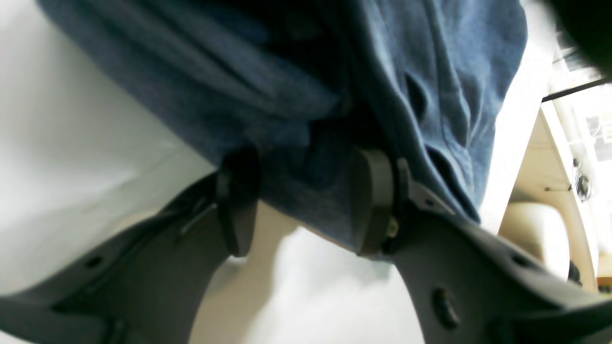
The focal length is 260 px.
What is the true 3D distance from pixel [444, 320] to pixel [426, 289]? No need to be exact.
about 1 centimeter
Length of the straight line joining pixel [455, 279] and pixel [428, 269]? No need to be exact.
about 1 centimeter
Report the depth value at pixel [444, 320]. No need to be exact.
about 7 centimeters
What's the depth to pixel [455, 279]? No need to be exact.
about 7 centimeters
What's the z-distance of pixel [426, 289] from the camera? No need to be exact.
about 8 centimeters
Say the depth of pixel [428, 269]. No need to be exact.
about 8 centimeters
